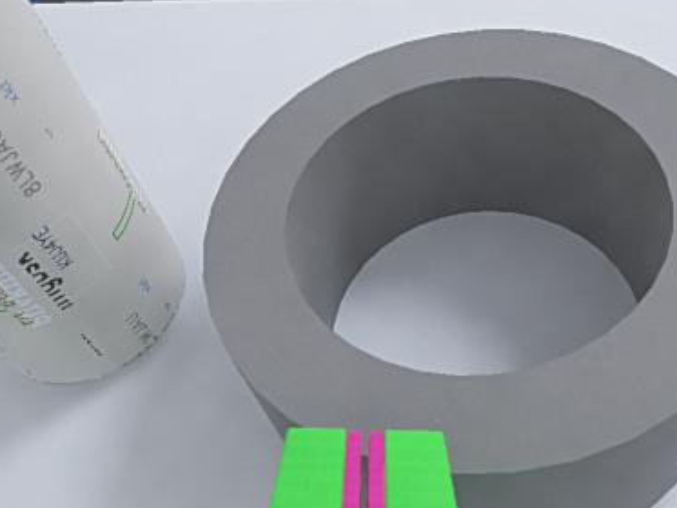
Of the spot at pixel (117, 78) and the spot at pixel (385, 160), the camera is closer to the spot at pixel (385, 160).
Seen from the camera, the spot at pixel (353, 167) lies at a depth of 18 centimeters.
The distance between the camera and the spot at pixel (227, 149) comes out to 25 centimeters.
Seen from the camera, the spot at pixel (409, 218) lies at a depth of 21 centimeters.
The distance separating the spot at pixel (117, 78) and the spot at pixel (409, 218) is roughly 14 centimeters.
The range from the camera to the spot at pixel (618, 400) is 12 centimeters.
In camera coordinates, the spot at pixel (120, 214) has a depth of 18 centimeters.
